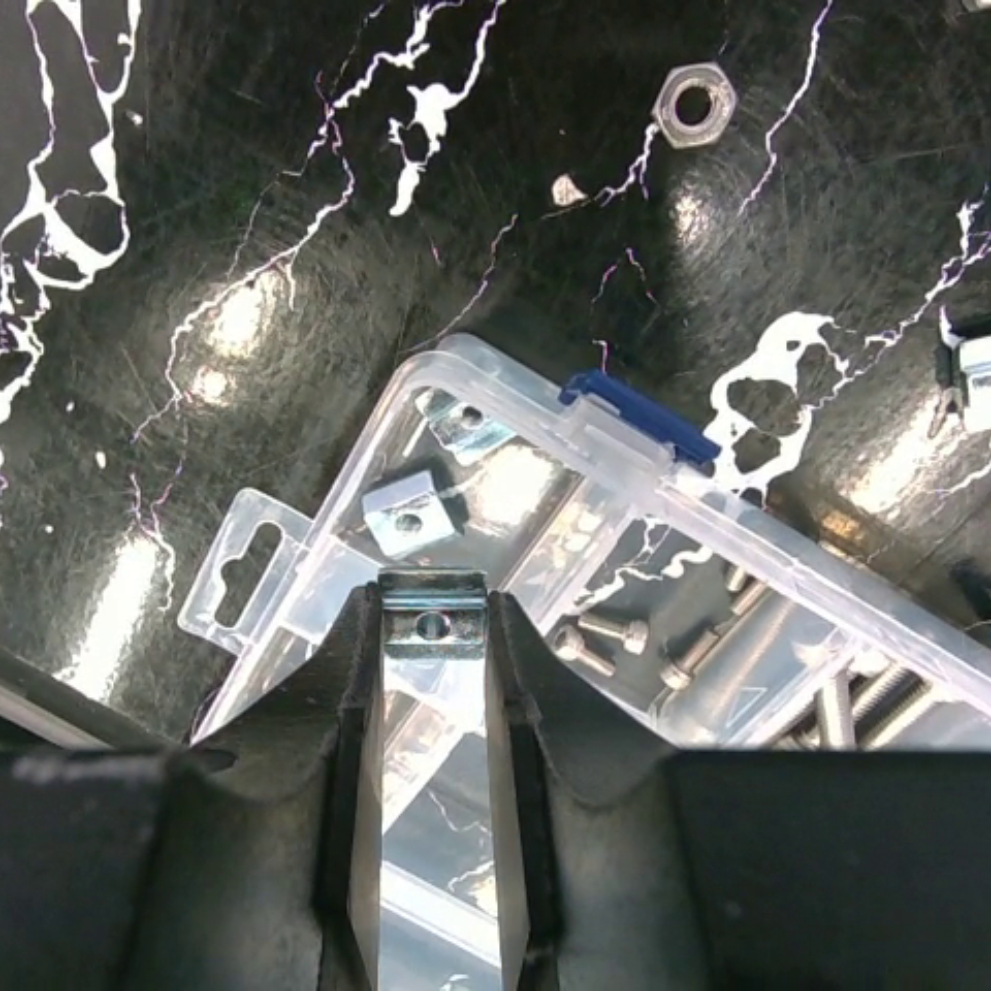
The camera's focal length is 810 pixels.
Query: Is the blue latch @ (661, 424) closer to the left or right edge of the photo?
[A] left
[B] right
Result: [B] right
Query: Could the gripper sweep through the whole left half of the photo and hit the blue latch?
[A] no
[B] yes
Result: [A] no
